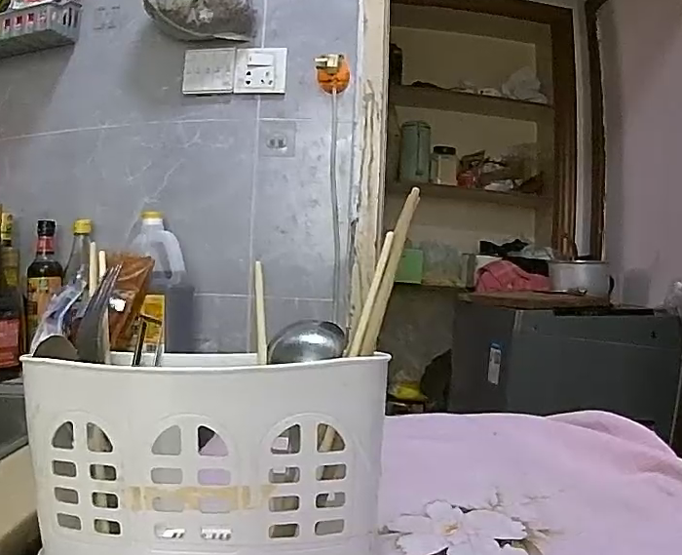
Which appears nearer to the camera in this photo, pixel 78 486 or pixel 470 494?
pixel 78 486

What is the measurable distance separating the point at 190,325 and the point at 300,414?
696mm

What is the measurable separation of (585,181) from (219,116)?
162.2 cm

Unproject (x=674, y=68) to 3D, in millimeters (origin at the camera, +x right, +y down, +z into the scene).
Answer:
(952, -665, 1478)

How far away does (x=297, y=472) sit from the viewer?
0.263 meters

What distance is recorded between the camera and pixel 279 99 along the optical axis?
0.979 meters

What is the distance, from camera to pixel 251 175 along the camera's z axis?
98.0 cm

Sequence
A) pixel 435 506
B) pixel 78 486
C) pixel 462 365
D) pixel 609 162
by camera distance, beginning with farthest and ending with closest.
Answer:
1. pixel 609 162
2. pixel 462 365
3. pixel 435 506
4. pixel 78 486

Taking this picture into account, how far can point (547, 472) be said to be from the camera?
0.508 meters

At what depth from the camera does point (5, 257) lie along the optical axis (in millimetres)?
859

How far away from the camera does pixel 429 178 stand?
229.5 centimetres

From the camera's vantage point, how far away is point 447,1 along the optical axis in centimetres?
222.1

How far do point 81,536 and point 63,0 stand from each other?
3.193 feet

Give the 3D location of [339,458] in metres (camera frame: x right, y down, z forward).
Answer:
(0.000, 0.084, 0.271)

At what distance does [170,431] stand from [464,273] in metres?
2.035

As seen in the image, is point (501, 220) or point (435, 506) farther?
point (501, 220)

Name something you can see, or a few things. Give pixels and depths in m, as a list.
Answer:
- doorway (540,166): 2.320 m
- white plastic utensil holder (208,478): 0.254 m
- metal ladle (306,341): 0.327 m

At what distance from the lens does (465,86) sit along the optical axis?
2336mm
